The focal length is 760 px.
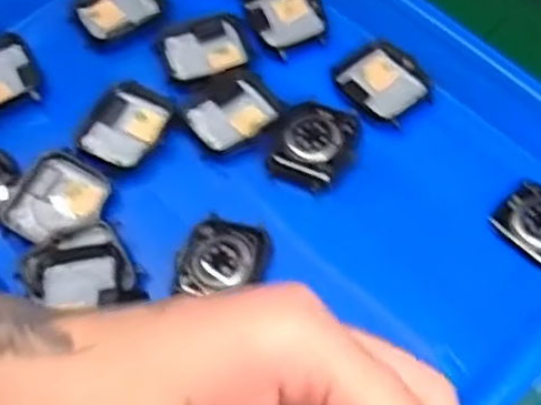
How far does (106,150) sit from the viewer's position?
0.370 m

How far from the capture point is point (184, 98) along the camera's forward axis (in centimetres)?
37.9

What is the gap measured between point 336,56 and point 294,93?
3.0 centimetres

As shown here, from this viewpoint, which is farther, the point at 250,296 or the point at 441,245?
the point at 441,245

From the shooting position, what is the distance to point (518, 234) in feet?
1.073

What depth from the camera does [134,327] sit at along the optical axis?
195 mm

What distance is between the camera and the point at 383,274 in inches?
13.30

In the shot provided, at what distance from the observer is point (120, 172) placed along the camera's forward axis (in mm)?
364

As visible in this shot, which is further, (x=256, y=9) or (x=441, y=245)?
(x=256, y=9)

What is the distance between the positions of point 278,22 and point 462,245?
0.157 m

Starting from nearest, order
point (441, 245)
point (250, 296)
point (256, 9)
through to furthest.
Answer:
point (250, 296), point (441, 245), point (256, 9)

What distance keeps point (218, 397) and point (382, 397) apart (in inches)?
1.56

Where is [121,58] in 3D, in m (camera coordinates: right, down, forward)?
(-0.074, -0.073, 0.399)

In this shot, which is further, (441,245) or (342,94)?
(342,94)

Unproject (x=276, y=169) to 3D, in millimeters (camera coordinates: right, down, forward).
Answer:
(3, -15, 357)

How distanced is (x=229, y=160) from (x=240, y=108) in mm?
31

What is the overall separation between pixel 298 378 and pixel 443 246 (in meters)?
0.175

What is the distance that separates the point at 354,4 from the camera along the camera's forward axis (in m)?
0.394

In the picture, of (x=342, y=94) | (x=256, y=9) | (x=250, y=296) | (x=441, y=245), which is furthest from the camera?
(x=256, y=9)

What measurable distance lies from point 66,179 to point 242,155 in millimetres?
82

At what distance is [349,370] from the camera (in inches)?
7.19

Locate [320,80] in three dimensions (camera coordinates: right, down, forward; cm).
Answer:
(2.5, -6.0, 37.5)

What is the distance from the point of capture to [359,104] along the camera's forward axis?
36.8cm
